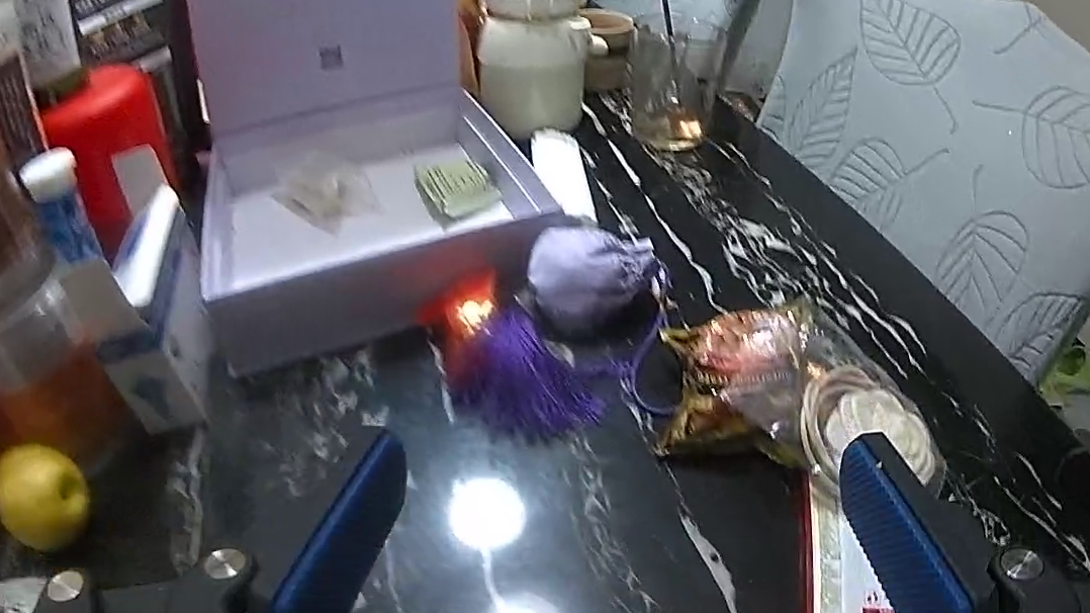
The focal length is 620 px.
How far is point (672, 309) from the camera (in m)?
0.396
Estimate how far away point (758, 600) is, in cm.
24.4
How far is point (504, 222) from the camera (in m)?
0.357
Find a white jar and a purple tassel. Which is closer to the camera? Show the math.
White jar: at (538, 44), depth ≈ 49.3 cm
Purple tassel: at (510, 376), depth ≈ 31.3 cm
Compare the depths: 31.3 < 49.3
Answer: purple tassel
